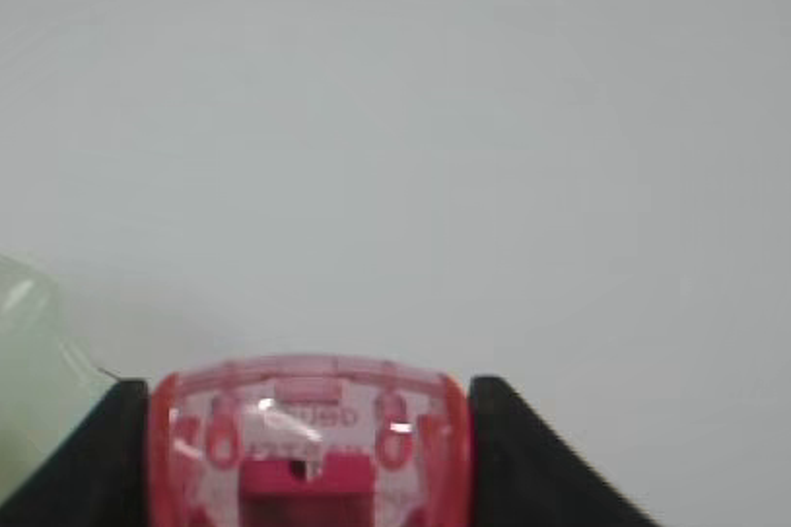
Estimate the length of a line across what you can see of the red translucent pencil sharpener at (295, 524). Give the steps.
Physical span ≈ 3.5 cm
Endpoints: (148, 524), (467, 524)
Apparent span = 467 − 148 = 319 px
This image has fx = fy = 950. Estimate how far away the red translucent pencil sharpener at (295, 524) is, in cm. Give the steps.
Distance from the camera = focal length × physical span ÷ apparent span = 950 × 3.5 ÷ 319 = 10.4 cm
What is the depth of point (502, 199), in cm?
47.1
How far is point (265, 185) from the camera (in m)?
0.491
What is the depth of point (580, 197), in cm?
47.0
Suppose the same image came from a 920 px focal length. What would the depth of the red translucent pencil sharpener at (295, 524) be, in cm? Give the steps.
Distance from the camera = focal length × physical span ÷ apparent span = 920 × 3.5 ÷ 319 = 10.1 cm
